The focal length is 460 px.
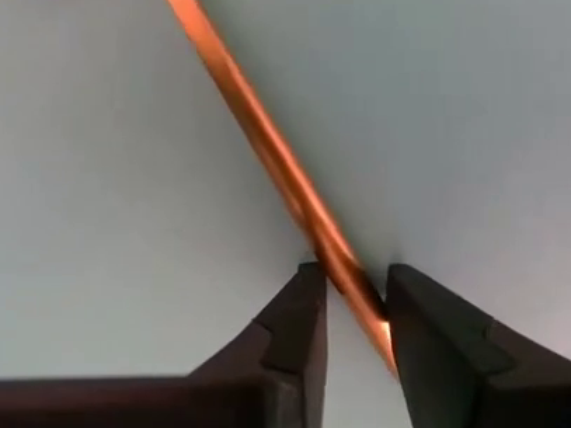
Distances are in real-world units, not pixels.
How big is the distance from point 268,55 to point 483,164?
0.048m

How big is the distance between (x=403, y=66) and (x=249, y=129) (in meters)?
0.032

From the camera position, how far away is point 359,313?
109 mm

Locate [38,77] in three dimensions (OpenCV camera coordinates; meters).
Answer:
(-0.047, -0.026, 0.088)

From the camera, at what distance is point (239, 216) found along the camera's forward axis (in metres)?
0.100

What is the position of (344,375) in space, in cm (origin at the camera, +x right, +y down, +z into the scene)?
(1.6, 4.3, 12.1)

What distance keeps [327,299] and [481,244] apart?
0.124 ft

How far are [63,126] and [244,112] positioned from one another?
36 millimetres

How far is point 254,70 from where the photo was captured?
0.085 m

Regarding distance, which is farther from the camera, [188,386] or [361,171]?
[361,171]

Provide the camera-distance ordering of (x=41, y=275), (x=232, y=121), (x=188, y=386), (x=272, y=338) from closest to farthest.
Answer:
(x=188, y=386), (x=272, y=338), (x=232, y=121), (x=41, y=275)

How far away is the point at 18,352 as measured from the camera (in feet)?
0.401

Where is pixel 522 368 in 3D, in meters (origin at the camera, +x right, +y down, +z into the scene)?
(0.031, 0.020, 0.058)

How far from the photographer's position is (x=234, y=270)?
0.349ft

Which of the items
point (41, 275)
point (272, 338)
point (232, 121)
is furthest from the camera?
point (41, 275)

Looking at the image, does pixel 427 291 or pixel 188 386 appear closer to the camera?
pixel 188 386

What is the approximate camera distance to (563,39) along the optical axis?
0.258 ft

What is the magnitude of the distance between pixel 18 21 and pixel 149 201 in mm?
40

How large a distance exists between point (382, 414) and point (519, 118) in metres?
0.088

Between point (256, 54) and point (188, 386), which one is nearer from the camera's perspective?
point (188, 386)

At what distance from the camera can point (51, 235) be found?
105 mm

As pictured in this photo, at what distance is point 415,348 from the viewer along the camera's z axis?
8.2 centimetres

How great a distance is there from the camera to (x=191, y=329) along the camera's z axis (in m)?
0.116
